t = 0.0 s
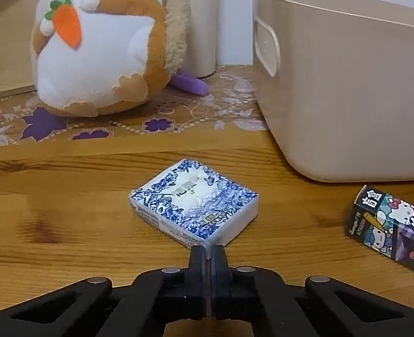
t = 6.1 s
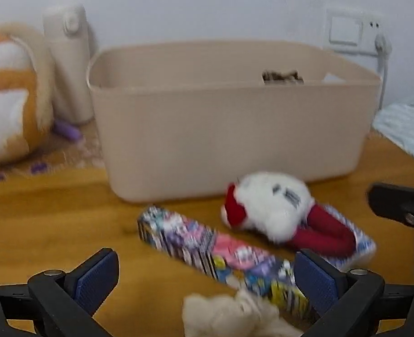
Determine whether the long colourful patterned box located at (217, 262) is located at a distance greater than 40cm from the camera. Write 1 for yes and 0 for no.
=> 0
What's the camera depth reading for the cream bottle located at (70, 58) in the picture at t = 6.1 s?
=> Approximately 43.1cm.
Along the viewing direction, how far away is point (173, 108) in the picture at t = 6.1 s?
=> About 25.9cm from the camera.
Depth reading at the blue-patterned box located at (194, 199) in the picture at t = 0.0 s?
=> Approximately 19.0cm.
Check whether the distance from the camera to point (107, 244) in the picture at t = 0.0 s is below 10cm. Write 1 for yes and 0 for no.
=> 0
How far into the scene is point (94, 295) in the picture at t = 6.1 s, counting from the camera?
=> I'd say 11.2cm.
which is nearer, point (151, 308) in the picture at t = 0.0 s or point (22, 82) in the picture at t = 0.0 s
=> Pretty sure it's point (151, 308) in the picture at t = 0.0 s.
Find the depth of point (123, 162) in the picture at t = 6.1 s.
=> Roughly 28.5cm from the viewpoint.
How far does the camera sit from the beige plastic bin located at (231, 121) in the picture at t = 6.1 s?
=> 27.6cm or so.
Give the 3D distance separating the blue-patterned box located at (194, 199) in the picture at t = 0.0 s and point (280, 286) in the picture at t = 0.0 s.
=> Straight line: 10.3cm.
